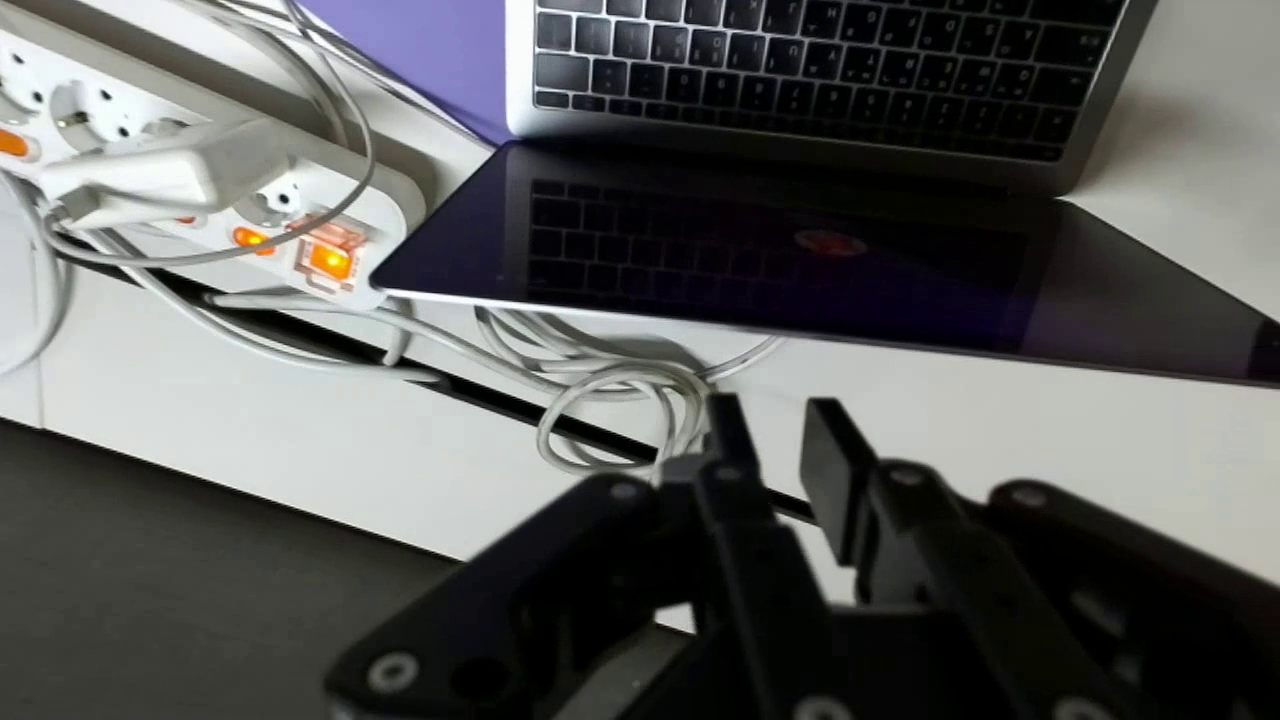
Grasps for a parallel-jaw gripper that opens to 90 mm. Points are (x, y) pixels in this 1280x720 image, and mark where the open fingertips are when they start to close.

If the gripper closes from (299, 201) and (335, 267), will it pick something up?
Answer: No

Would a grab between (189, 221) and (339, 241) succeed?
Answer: No

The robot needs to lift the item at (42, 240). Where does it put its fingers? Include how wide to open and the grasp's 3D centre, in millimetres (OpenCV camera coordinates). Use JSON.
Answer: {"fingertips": [[154, 217], [193, 275]], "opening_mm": 39, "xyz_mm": [-277, -69, 433]}

